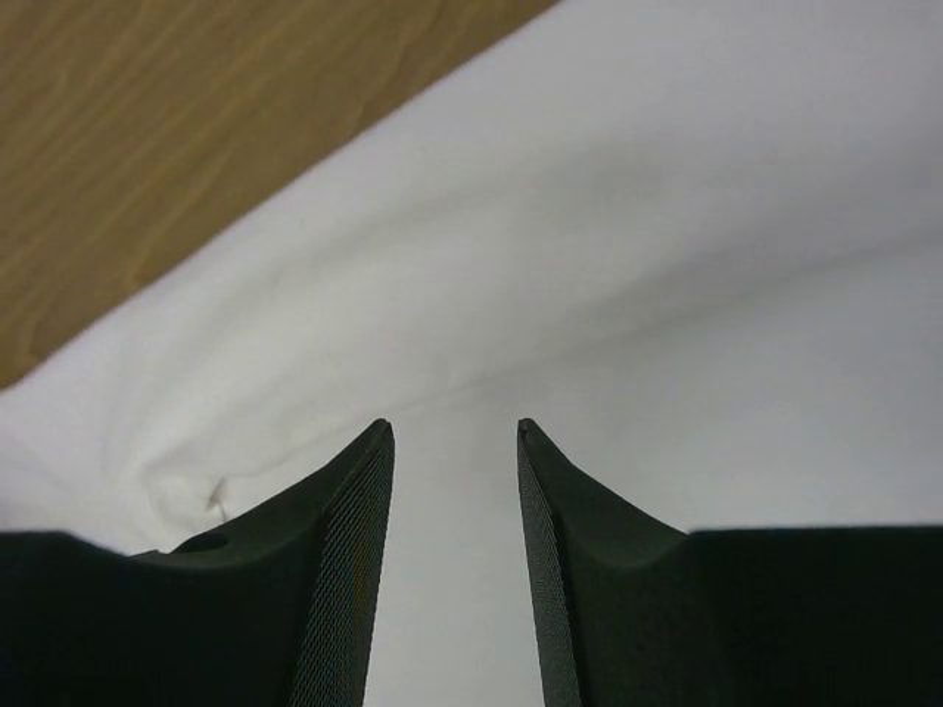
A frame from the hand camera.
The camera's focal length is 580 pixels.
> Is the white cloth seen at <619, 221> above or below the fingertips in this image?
Above
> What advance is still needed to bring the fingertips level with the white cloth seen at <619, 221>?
7.9 cm
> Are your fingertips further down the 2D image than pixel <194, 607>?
No
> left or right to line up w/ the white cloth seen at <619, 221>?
Right
